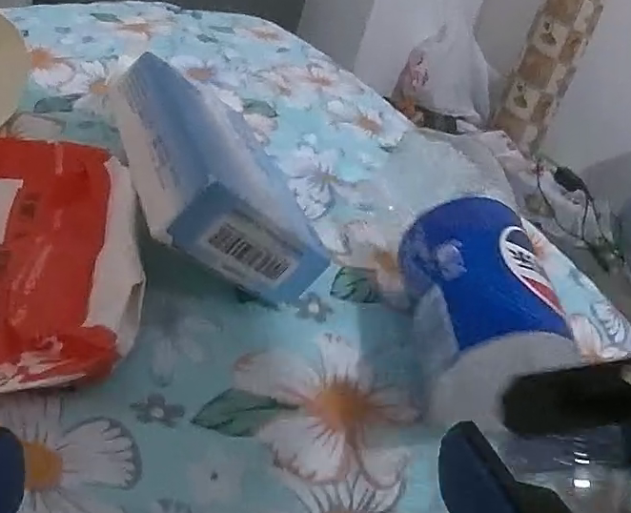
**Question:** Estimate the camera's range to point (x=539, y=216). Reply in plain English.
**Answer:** Point (x=539, y=216) appears at a camera distance of 1.467 m.

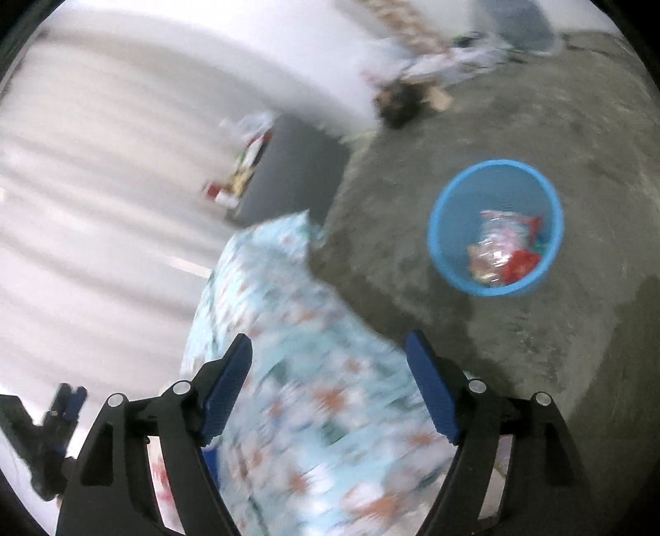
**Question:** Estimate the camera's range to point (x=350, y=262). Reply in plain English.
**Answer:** Point (x=350, y=262) appears at a camera distance of 0.969 m.

